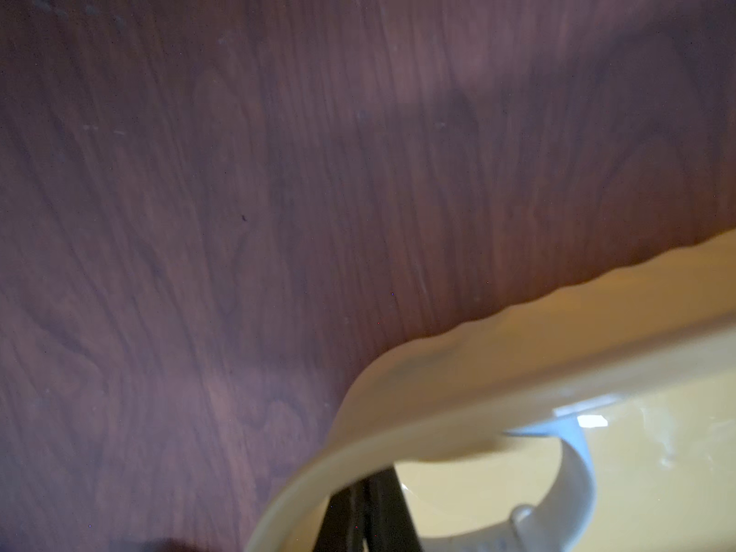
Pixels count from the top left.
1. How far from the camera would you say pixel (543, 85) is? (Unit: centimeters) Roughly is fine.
Somewhere near 9 cm.
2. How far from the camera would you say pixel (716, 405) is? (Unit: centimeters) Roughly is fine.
Somewhere near 11 cm.
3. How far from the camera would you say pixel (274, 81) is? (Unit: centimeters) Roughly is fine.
Somewhere near 10 cm.
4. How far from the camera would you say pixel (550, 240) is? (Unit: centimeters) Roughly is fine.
Somewhere near 10 cm.
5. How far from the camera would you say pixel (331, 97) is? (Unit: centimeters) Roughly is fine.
Somewhere near 10 cm.
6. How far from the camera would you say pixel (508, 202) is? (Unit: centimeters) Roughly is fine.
Somewhere near 10 cm.
